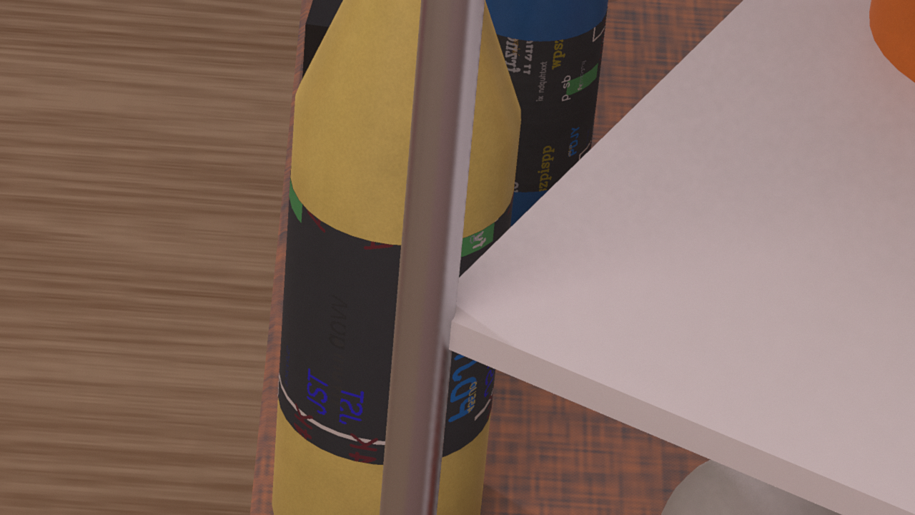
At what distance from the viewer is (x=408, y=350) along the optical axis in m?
0.799

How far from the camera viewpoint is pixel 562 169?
1.127 meters

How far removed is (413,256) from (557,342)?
0.126 ft

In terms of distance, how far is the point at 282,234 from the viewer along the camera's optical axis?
1.125 metres

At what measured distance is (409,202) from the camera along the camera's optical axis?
0.778 m

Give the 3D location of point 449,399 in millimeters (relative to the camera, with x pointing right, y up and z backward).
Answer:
(-2, -39, -968)

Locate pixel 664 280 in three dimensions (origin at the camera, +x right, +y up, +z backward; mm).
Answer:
(47, -5, -815)

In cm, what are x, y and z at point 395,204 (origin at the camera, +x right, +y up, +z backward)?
(-1.6, 1.4, -92.3)

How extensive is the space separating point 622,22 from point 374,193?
33.3cm

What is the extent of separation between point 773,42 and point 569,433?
0.639 feet

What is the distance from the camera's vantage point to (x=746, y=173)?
852 mm

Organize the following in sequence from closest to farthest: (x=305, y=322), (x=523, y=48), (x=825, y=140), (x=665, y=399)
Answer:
(x=665, y=399)
(x=825, y=140)
(x=305, y=322)
(x=523, y=48)

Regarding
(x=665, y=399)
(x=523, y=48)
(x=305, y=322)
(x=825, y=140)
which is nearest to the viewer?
(x=665, y=399)

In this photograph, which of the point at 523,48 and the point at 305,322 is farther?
the point at 523,48

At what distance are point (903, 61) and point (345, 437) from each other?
0.191 meters

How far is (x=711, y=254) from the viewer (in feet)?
2.706

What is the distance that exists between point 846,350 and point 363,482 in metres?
0.217

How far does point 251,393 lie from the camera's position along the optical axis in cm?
212.2

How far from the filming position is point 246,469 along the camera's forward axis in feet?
6.776

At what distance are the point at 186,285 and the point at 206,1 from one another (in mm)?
325

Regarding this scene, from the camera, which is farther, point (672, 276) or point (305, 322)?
point (305, 322)

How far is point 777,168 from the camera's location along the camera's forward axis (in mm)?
855
